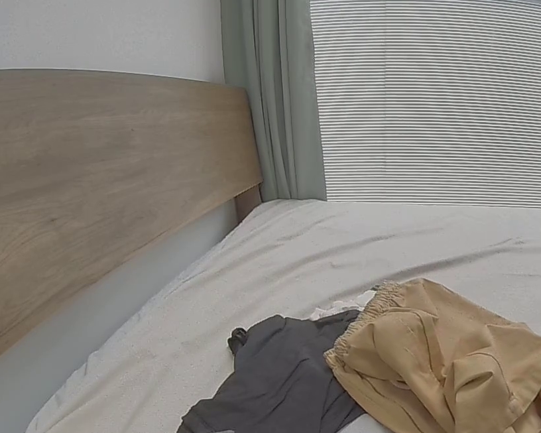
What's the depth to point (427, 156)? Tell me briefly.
The camera is 1385 mm from point (427, 156).
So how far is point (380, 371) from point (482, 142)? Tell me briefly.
I get 1318 mm.
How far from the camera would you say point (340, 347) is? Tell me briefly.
Roughly 410 mm.
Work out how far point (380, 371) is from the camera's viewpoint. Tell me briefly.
Roughly 363 mm from the viewpoint.
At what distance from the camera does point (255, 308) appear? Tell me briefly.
I'd say 670 mm.
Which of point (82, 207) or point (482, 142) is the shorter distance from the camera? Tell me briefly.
Point (82, 207) is closer.
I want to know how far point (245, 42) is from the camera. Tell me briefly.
Around 1353 mm.
